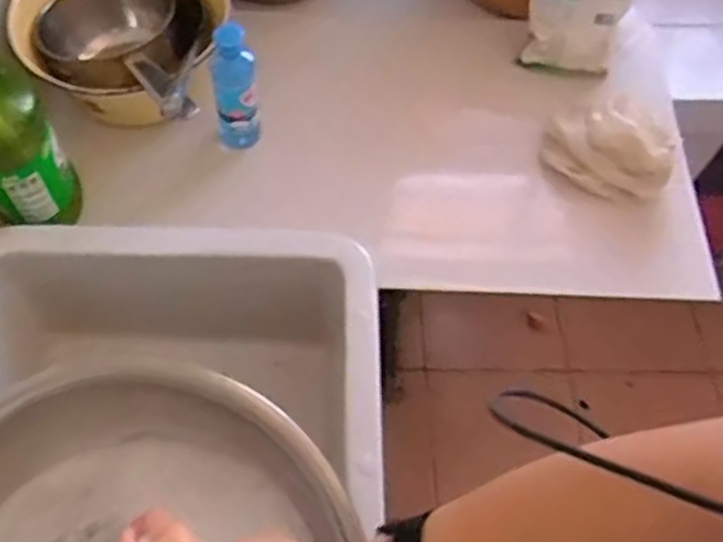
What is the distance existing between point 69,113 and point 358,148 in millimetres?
539

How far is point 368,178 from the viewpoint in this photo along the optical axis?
138.4 centimetres

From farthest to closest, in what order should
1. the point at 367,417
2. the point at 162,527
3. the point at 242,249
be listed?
1. the point at 242,249
2. the point at 367,417
3. the point at 162,527

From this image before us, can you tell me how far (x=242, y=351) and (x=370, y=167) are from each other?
1.928 feet

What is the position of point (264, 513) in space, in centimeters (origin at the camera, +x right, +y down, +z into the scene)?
(-8.7, 21.6, 66.0)

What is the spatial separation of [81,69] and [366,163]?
65.0cm

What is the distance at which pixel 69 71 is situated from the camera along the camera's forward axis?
2.564 ft

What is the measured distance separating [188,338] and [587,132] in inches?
20.07

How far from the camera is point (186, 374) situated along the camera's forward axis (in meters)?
0.592

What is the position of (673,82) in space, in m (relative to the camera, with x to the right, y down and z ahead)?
(0.480, -0.293, 1.170)

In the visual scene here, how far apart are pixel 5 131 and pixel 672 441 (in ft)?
1.958

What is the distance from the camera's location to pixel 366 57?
1142 mm

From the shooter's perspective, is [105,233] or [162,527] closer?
[162,527]

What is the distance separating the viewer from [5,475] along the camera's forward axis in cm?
66.2

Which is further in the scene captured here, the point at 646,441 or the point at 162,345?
the point at 162,345

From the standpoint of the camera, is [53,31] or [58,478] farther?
[53,31]

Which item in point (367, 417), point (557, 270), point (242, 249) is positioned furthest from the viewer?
point (557, 270)

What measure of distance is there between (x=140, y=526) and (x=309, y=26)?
0.815m

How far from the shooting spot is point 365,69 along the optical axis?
1166mm

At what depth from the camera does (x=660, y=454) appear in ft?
1.169

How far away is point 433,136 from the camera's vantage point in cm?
127.5

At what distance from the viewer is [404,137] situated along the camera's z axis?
4.214ft

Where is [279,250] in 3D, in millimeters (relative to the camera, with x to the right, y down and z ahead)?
(-82, -20, 719)
